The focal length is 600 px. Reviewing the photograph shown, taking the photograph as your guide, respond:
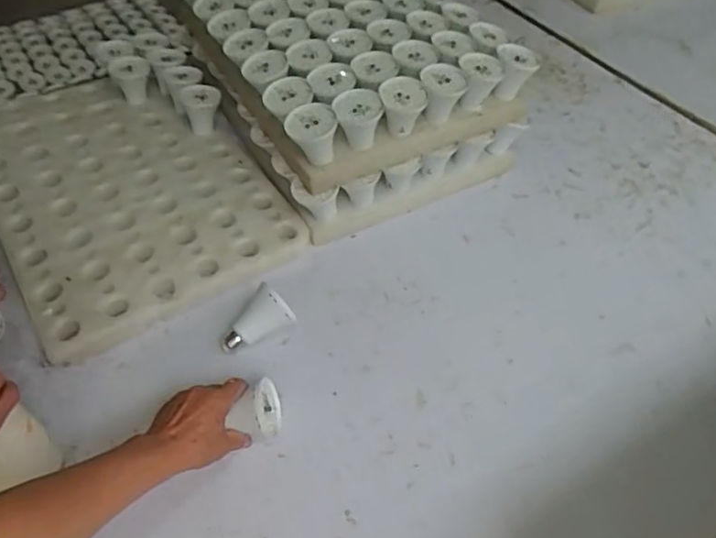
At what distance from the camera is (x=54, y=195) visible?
0.892 metres

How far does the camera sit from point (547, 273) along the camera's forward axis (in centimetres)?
82.9

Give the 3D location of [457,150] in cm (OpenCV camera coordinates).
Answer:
(14.8, -17.6, 89.2)

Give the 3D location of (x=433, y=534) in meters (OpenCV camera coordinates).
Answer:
(0.076, 0.267, 0.607)

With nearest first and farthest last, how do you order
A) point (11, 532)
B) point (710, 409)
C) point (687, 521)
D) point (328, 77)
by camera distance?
point (11, 532), point (687, 521), point (710, 409), point (328, 77)

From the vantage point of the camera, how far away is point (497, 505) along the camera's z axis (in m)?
0.620

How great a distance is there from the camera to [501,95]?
0.886 meters

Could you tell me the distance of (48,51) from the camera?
1.730 m

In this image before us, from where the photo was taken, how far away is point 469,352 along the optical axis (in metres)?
0.750

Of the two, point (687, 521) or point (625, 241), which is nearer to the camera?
point (687, 521)

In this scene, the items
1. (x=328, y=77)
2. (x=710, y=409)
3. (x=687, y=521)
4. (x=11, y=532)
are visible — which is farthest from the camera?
(x=328, y=77)

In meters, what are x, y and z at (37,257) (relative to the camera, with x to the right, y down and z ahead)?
(-0.435, -0.016, 0.823)

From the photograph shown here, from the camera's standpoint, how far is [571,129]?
1.065 metres

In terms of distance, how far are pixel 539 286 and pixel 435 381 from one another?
0.213 meters

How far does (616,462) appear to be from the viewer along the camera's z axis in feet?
2.114

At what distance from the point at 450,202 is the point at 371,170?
0.545ft

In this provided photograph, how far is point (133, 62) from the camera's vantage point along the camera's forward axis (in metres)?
1.033

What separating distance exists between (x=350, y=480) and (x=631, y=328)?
0.410 meters

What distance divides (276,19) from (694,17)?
1.015 meters

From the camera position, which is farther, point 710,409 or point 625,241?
point 625,241

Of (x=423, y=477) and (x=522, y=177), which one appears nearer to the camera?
(x=423, y=477)

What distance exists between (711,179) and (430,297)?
1.765 feet

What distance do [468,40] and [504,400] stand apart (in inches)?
21.21
